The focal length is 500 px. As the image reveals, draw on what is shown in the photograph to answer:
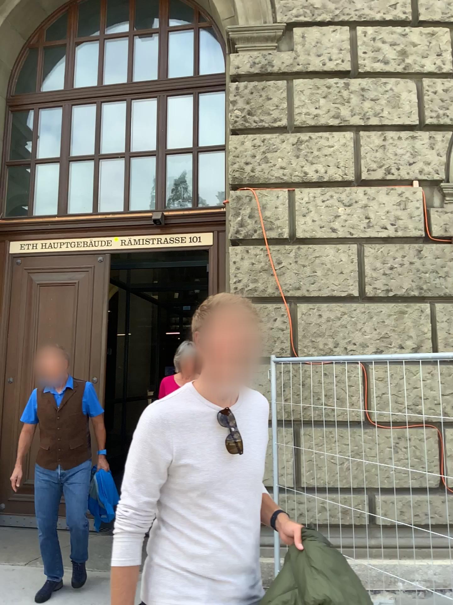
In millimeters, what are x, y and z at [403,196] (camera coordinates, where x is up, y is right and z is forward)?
(900, 1517, 4332)

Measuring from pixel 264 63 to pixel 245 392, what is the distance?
3.79 m

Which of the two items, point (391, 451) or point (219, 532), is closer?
point (219, 532)

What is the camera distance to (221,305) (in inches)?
62.2

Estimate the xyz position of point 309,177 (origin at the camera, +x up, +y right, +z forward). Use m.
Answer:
(1.07, 0.71, 4.38)

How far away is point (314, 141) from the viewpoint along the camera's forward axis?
4.43 meters

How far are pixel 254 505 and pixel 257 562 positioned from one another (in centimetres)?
16

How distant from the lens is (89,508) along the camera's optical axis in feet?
12.3

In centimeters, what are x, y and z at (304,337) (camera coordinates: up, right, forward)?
(-31, 63, 414)

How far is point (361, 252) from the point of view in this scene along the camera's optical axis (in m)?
4.25

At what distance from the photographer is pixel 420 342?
4.12 meters

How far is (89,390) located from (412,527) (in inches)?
107

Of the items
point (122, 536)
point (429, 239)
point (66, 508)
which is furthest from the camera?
point (429, 239)

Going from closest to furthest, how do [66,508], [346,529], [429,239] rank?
[66,508] < [346,529] < [429,239]

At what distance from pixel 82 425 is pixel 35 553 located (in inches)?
72.0

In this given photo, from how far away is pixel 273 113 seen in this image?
4.48 metres

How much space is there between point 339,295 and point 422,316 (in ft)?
2.27

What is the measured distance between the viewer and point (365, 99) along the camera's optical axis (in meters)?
4.47

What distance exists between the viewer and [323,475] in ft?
13.1

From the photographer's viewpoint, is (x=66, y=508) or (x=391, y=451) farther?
(x=391, y=451)

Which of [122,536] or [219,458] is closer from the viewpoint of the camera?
[122,536]

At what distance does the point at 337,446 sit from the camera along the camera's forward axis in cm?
399

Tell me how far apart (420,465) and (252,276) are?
6.60 ft
